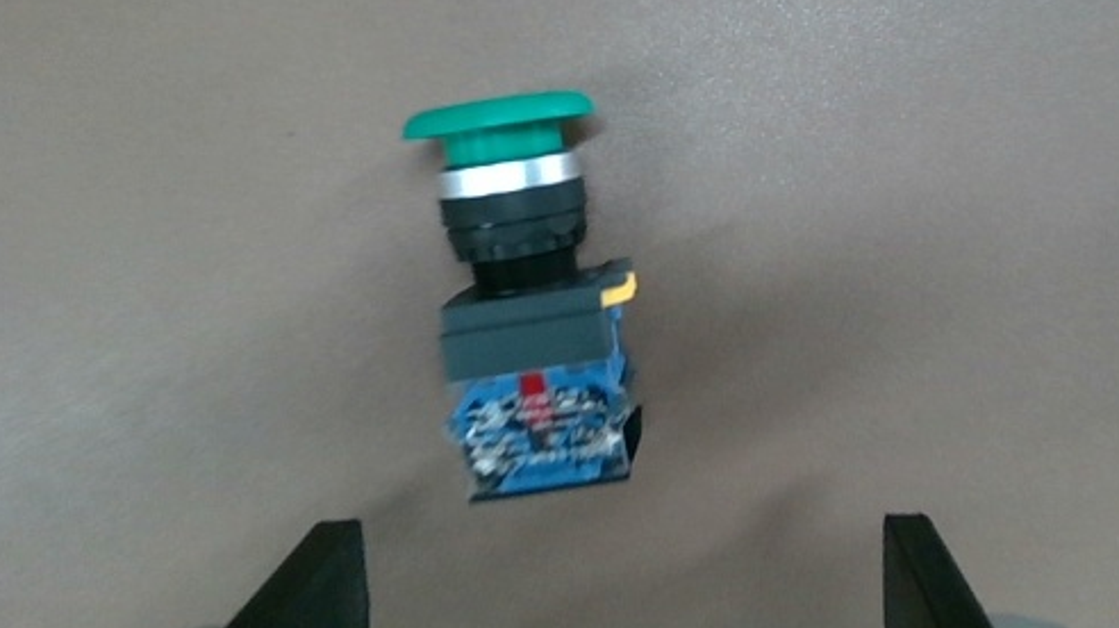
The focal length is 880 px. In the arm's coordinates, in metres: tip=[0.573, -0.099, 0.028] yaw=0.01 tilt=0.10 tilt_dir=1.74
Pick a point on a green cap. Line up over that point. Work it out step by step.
Green cap: at (512, 128)
Going straight down, the gripper lands at: (637, 471)
Offset right in the picture ≈ -0.023 m
Offset up in the picture ≈ 0.076 m
Picture right, in the arm's axes = (cos(yaw), sin(yaw)) = (cos(0.01), sin(0.01)) = (1.000, 0.010)
Picture up, in the arm's axes = (-sin(yaw), cos(yaw)) = (-0.010, 1.000)
Move = offset right × picture right + offset up × picture up = -0.023 × (1.000, 0.010) + 0.076 × (-0.010, 1.000) = (-0.024, 0.076) m
Goal = tip + move = (0.573, -0.099) + (-0.024, 0.076) = (0.549, -0.023) m
Distance to move = √((-0.024)² + 0.076²) = 0.080 m
Already lined up (within 0.02 m)? 0.080 ≥ 0.02, so no
